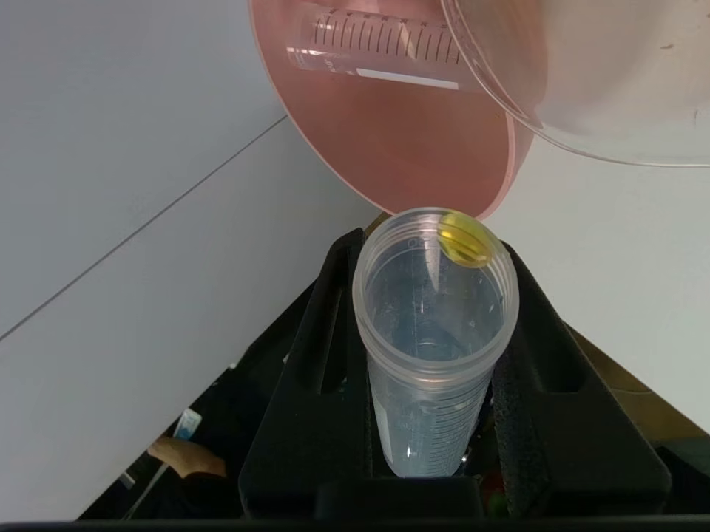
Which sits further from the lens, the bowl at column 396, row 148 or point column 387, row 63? bowl at column 396, row 148
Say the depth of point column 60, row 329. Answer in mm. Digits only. 386
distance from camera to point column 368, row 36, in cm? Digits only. 22.5
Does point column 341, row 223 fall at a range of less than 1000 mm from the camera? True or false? true
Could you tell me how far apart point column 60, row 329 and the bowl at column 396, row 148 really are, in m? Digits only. 0.301
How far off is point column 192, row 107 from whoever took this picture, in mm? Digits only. 339
